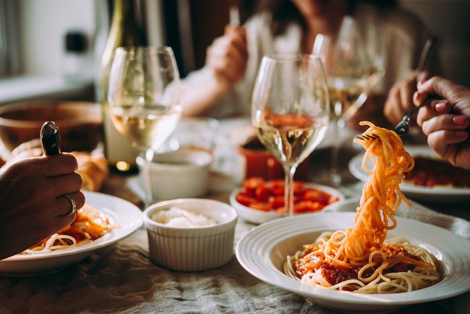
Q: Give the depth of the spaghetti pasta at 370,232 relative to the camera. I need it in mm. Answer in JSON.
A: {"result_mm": 815}
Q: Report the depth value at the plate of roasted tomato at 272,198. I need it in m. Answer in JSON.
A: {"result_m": 1.022}
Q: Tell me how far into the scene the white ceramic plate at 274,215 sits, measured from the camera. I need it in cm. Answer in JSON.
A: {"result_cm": 96.7}
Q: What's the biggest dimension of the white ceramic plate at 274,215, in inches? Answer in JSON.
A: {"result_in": 5.1}
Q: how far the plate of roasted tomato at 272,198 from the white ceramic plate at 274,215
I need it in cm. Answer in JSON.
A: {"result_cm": 5.7}
